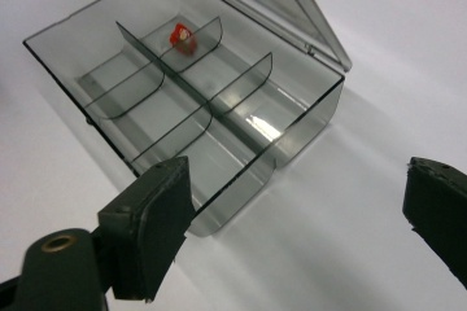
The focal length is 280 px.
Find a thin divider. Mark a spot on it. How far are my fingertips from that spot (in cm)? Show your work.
Where the fingertips would meet: at (296, 171), depth ≈ 11.2 cm
Thin divider: at (253, 78), depth ≈ 20.7 cm
Ahead = object depth − fingertip depth = 20.7 − 11.2 = 9.5 cm
Right of the fingertips ≈ -2.4 cm
Down from the fingertips ≈ -6.3 cm
Straight-line distance = √(ahead² + right² + down²) = √(9.5² + (-2.4)² + (-6.3)²) = 11.6 cm
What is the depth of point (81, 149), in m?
0.20
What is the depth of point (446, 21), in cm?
24.2
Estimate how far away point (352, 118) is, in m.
0.21
